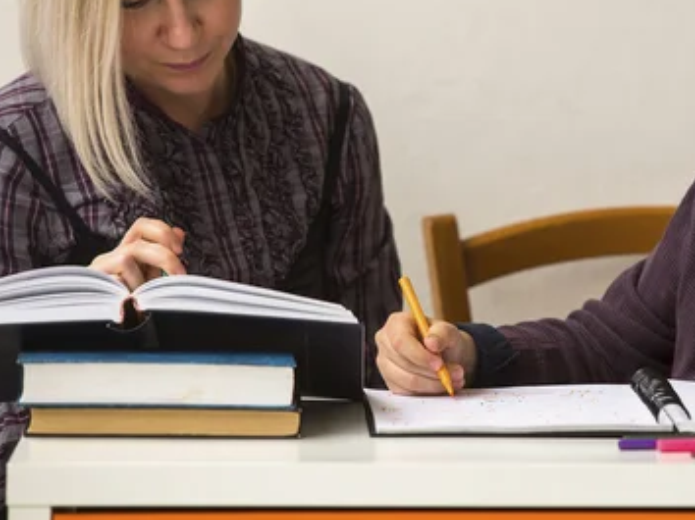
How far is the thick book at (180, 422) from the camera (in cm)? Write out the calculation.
Edges: (28, 422), (299, 423)
True size parallel to the image plane: about 21.4 cm
Size in the image = sqrt((299 - 28)^2 + (423 - 422)^2) = 271 px
Focal length: about 3820 px
Distance from the camera = focal length * true size / size in the image = 3820 * 21.4 / 271 = 301.7 cm
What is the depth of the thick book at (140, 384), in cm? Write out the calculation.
Edges: (22, 379), (295, 381)
True size parallel to the image plane: about 21.6 cm
Size in the image = sqrt((295 - 22)^2 + (381 - 379)^2) = 273 px
Distance from the camera = focal length * true size / size in the image = 3820 * 21.6 / 273 = 302.2 cm
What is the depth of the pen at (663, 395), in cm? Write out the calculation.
Edges: (638, 369), (682, 426)
True size parallel to the image plane: about 5.9 cm
Size in the image = sqrt((682 - 638)^2 + (426 - 369)^2) = 72 px
Distance from the camera = focal length * true size / size in the image = 3820 * 5.9 / 72 = 313.0 cm
